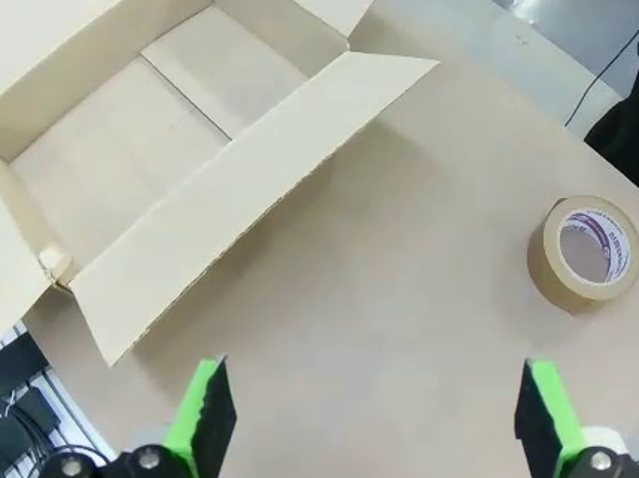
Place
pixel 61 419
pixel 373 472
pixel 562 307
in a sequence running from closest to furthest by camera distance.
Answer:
1. pixel 373 472
2. pixel 562 307
3. pixel 61 419

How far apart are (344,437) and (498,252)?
238mm

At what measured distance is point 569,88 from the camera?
1.664m

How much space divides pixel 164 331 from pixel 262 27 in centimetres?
37.1

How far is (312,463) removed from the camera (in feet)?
1.484

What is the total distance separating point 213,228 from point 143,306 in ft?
0.241

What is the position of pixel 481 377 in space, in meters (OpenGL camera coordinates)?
(0.152, -0.132, -0.476)

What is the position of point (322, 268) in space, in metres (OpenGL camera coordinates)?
(0.003, -0.029, -0.523)

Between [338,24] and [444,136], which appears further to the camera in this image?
[444,136]

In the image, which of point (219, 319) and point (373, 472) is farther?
point (219, 319)

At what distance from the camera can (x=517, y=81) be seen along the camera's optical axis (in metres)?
1.673

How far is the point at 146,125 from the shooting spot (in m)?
0.594

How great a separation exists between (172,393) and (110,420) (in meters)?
0.069

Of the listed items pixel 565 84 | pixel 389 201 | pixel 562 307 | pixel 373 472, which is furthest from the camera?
pixel 565 84

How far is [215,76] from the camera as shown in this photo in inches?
24.26

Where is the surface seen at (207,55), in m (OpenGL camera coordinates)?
(-0.142, 0.228, -0.630)

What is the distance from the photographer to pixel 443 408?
0.467m

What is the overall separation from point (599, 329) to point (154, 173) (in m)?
0.504

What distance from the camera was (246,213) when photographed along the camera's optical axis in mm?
364

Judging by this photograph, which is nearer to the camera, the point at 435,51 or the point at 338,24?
the point at 338,24

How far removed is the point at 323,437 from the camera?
46.2 cm

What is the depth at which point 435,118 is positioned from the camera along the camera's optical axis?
0.585 metres

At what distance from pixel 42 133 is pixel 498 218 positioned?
0.547m
